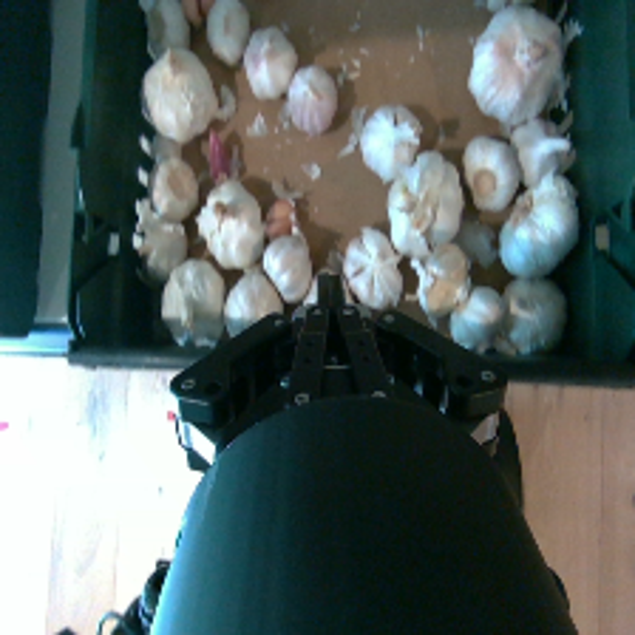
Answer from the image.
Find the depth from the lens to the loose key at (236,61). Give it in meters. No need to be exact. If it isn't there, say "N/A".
N/A
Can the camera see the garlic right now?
Yep
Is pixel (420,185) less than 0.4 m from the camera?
Yep
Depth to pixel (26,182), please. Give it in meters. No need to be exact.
Roughly 0.45 m
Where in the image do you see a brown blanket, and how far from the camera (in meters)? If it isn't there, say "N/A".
N/A
